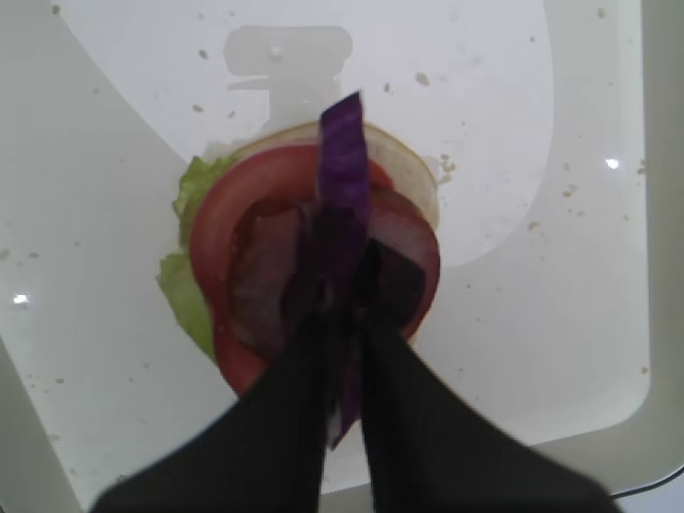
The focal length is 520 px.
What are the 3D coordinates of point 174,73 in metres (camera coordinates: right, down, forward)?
(-0.052, -0.049, 0.162)

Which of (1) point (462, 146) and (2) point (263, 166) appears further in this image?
(1) point (462, 146)

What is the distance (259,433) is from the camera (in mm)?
71

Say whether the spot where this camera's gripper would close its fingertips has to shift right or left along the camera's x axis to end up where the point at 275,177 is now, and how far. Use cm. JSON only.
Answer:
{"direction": "left", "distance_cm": 2.0}

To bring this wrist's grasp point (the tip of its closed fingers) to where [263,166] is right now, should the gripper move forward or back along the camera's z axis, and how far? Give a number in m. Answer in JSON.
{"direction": "forward", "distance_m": 0.023}

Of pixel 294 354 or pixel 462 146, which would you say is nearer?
pixel 294 354

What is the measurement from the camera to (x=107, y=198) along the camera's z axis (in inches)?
6.78

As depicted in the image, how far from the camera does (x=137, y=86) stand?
16.2 centimetres

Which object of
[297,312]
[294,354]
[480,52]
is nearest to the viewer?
[294,354]

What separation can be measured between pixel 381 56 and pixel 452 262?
76 mm

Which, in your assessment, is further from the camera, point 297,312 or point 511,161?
point 511,161

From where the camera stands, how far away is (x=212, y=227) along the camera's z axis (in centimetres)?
14.8

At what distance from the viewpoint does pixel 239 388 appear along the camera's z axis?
0.540 feet

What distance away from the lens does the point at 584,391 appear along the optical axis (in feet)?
0.693

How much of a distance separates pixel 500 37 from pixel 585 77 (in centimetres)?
3.2

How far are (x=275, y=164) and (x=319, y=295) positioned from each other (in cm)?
4.1

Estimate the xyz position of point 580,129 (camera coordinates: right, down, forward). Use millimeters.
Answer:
(80, -34, 177)

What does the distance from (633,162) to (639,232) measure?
0.026 metres

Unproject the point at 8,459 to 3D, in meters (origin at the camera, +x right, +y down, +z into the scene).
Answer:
(-0.116, 0.078, 0.182)

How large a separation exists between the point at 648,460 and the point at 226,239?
18.1 centimetres

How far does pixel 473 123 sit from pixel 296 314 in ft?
0.292

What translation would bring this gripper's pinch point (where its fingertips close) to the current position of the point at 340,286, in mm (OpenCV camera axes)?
(-2, -15, 4)

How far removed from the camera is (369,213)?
133 mm

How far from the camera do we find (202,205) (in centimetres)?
14.7

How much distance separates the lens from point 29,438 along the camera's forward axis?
0.629 ft

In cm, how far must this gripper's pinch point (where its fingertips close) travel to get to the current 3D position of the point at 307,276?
2.1

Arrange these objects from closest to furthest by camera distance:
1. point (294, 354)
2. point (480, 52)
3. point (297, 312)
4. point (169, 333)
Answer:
point (294, 354), point (297, 312), point (480, 52), point (169, 333)
